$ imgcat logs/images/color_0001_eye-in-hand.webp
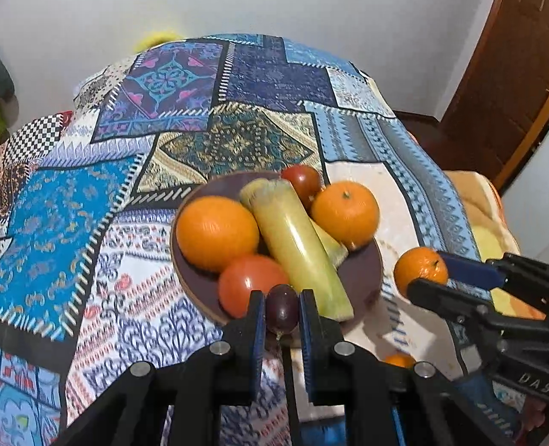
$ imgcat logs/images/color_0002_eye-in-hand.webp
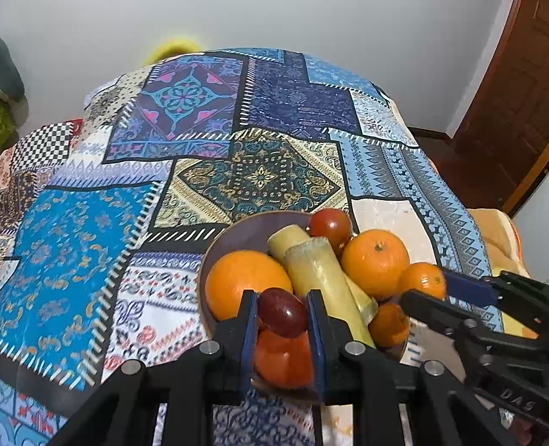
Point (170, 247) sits 0.234m from the camera.
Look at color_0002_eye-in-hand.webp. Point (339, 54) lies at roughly 1.198m from the camera.
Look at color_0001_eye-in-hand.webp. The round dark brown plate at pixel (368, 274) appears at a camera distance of 0.227m.
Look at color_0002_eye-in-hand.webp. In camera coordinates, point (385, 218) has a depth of 0.309m.
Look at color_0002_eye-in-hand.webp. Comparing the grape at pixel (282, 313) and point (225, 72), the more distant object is point (225, 72).
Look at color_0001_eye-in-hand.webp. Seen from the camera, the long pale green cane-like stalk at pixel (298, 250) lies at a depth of 0.181m.
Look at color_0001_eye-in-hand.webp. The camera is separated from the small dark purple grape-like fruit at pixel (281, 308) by 0.112m.
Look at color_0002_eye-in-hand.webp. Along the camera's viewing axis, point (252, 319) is 0.097m out.
